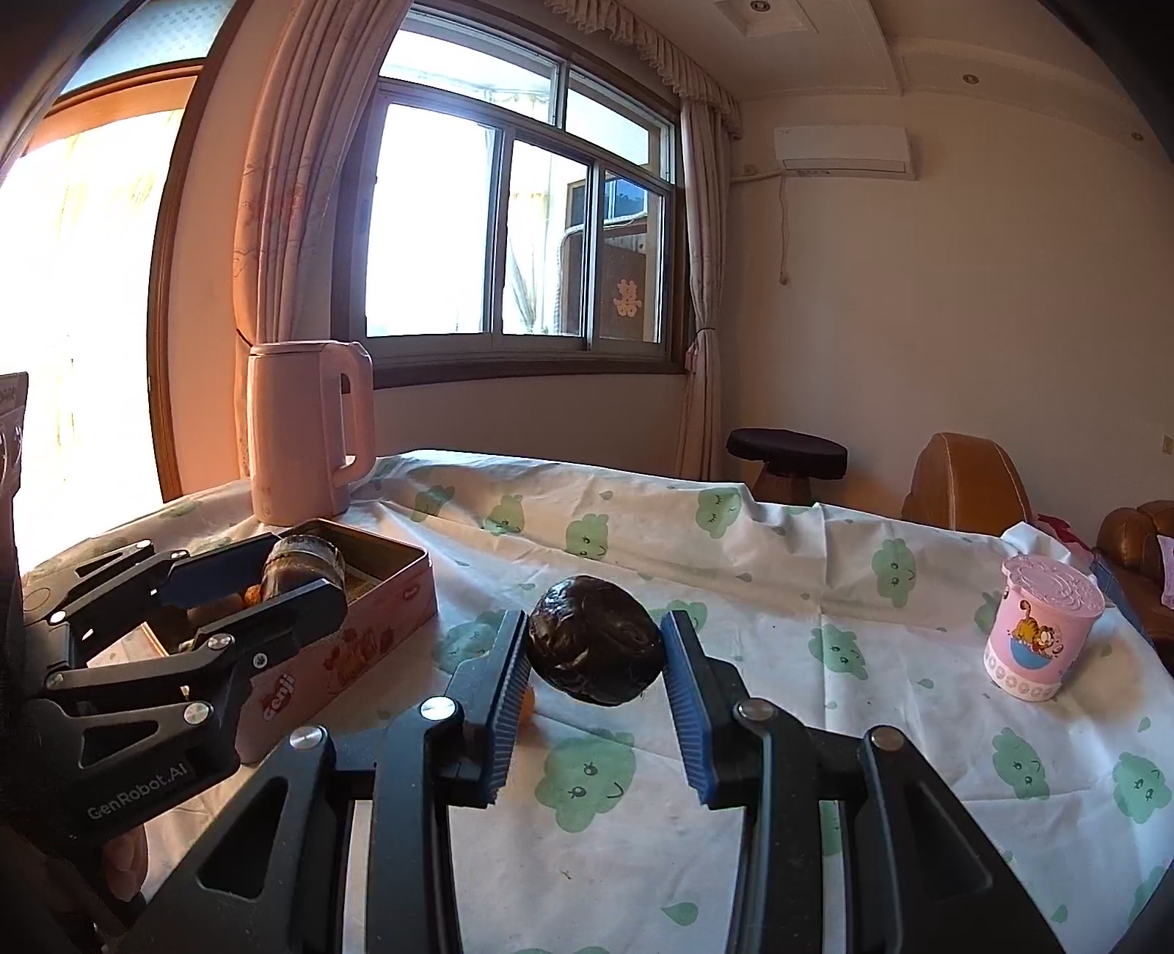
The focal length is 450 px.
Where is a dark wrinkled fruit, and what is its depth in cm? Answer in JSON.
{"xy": [593, 643], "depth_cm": 10.1}
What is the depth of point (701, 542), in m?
0.391
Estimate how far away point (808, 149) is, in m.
1.666
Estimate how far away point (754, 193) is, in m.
2.052
